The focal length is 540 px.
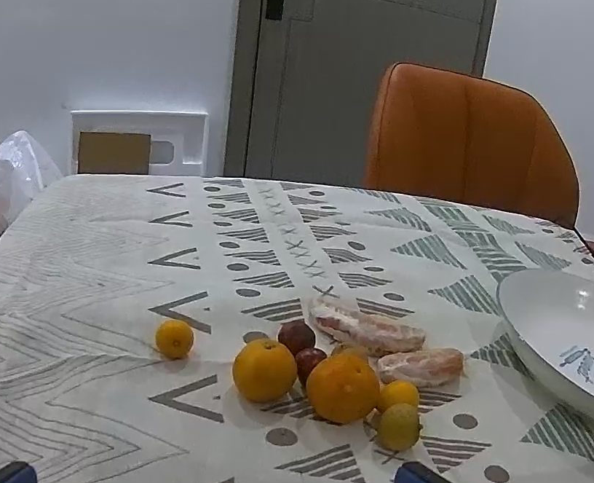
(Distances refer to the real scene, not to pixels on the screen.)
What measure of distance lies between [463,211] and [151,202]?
0.40m

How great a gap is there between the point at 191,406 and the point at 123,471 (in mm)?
66

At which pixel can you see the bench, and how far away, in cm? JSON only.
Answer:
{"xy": [93, 406], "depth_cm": 28.2}

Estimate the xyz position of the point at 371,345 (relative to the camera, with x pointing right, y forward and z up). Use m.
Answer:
(0.053, 0.372, -0.071)

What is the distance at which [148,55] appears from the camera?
5.483ft

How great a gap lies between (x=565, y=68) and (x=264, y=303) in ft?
4.72

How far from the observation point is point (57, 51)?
1.60 m

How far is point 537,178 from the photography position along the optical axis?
3.243 ft

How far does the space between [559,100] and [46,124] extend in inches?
64.55

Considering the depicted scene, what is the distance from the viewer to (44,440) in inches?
9.90

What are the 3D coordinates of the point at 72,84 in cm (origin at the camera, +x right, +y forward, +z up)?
(-72.3, 165.3, 55.2)

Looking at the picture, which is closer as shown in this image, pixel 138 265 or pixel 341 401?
pixel 341 401

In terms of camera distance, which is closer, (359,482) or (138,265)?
(359,482)

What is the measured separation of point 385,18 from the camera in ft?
5.73

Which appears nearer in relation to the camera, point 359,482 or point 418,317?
point 359,482

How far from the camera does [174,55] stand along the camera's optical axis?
1686mm

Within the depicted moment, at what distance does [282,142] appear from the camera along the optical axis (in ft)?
6.15

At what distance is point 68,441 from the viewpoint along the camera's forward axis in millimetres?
254
